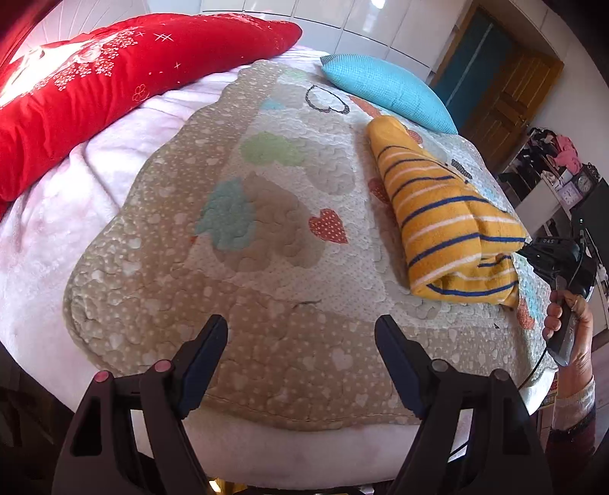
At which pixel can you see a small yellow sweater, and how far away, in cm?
(448, 221), 19.9 cm

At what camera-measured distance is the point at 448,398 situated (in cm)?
5.1

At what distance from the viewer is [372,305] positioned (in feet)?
0.665

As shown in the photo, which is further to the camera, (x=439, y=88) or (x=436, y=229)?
(x=439, y=88)

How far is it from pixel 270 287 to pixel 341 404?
0.359 feet

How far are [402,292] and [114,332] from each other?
0.257 m

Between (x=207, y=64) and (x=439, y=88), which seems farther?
(x=439, y=88)

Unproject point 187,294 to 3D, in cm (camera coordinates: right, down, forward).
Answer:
(-8.8, 3.1, 16.4)

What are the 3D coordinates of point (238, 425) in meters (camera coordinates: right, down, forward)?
(-0.043, 0.114, 0.122)

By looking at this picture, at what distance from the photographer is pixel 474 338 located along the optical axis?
208 mm

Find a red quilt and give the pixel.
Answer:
(114, 75)

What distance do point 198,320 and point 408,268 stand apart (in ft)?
0.649

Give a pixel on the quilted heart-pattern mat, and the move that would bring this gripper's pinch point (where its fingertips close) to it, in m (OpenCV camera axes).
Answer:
[266, 212], offset (-0.036, -0.077, 0.101)

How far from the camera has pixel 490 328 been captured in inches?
8.85

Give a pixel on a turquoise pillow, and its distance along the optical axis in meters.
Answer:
[388,91], 0.481 meters

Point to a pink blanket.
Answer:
[75, 198]

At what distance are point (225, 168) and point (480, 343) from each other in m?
0.374

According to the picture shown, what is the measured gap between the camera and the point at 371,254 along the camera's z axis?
23.5 centimetres

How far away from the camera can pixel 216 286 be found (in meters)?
0.175

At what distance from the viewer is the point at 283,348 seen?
161 mm

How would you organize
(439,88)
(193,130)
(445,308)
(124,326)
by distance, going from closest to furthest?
(124,326)
(445,308)
(193,130)
(439,88)

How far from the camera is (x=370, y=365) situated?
0.556ft
